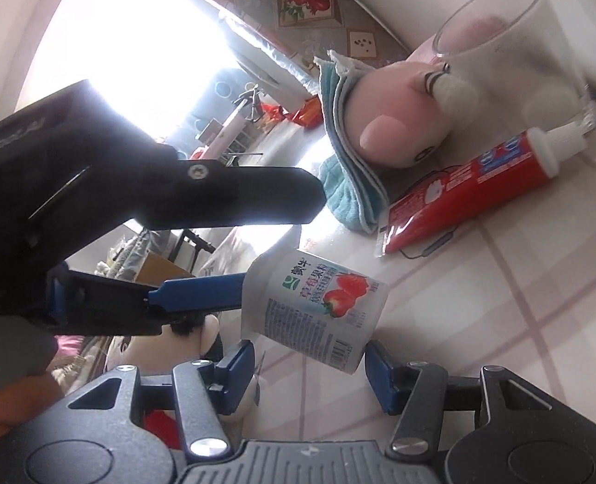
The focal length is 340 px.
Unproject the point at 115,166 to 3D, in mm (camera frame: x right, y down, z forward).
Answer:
(-42, -18, 70)

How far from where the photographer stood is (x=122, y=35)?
107.65 inches

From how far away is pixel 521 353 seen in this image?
0.335 ft

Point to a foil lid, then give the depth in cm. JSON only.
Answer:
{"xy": [257, 287], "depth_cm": 14.1}

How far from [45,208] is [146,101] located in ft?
13.001

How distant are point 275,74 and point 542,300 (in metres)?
2.534

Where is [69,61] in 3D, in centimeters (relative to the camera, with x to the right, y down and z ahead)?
(-247.2, -199.3, 273.0)

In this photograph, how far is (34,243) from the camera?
75 mm

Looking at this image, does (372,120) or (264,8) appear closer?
(372,120)

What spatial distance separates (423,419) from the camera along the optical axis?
0.064 m

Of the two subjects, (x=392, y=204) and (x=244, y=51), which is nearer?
(x=392, y=204)

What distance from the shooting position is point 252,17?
57.1cm

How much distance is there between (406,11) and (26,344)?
55.3 cm

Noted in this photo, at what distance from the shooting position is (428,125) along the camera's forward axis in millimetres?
185

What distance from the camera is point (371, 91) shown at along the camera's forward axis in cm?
20.4

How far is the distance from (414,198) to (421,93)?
0.067m

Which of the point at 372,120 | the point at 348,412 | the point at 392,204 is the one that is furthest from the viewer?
the point at 392,204

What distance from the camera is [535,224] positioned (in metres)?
0.133
